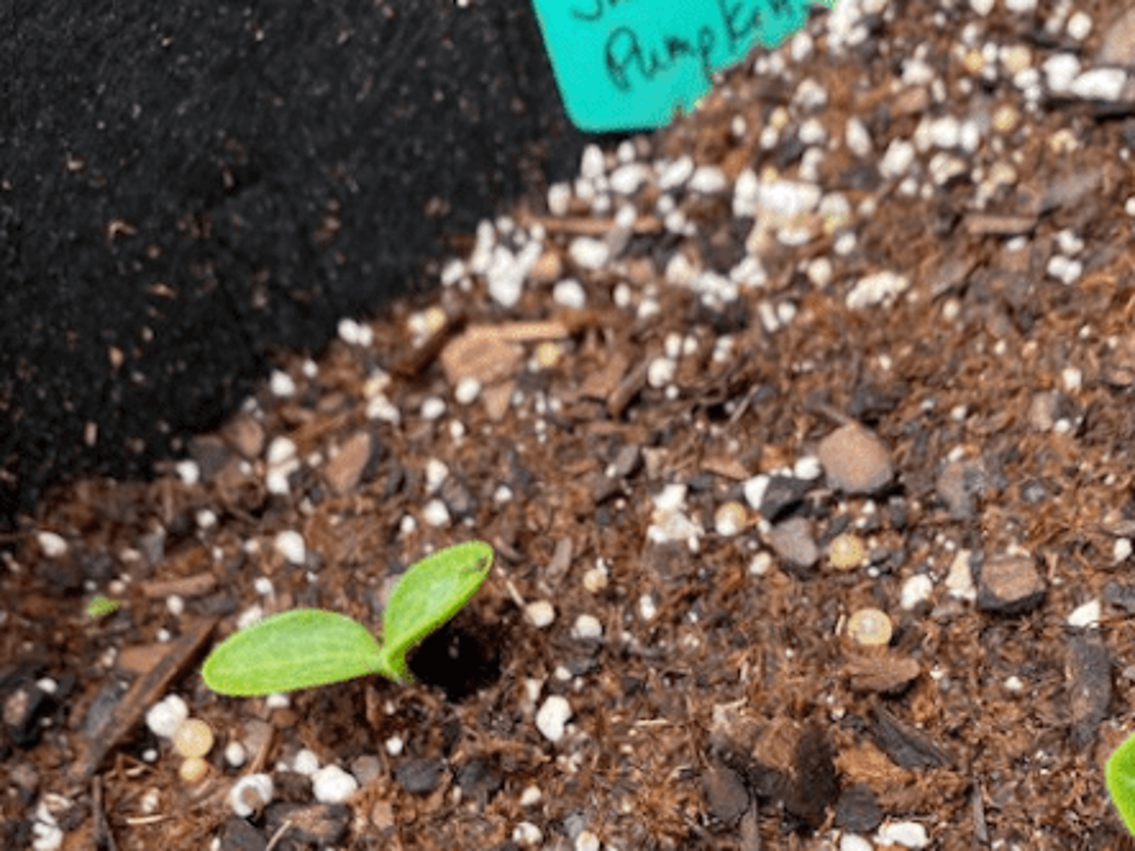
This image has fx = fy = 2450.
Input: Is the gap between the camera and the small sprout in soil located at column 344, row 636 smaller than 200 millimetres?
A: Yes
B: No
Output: B
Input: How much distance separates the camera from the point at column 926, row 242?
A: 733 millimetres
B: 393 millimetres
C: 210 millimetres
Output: B
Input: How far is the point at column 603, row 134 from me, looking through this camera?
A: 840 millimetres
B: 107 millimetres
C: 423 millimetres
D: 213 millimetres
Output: C
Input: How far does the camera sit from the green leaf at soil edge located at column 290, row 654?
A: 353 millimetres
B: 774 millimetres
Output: A
